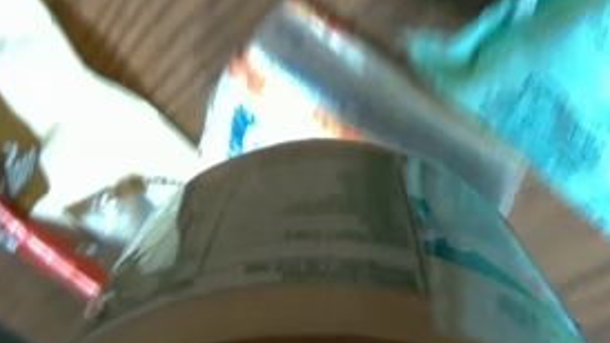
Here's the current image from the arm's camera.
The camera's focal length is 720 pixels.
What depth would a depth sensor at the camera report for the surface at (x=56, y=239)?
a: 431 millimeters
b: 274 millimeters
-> b
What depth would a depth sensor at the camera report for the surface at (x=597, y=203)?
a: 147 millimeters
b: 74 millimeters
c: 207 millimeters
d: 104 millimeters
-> a
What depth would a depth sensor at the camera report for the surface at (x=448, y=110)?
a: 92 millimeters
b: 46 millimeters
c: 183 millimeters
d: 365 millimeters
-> c
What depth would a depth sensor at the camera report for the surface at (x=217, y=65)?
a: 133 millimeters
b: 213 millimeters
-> b
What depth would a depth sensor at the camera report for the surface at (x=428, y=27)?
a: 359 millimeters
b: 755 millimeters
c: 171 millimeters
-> c
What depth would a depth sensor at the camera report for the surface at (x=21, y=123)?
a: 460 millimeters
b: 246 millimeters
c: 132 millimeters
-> b
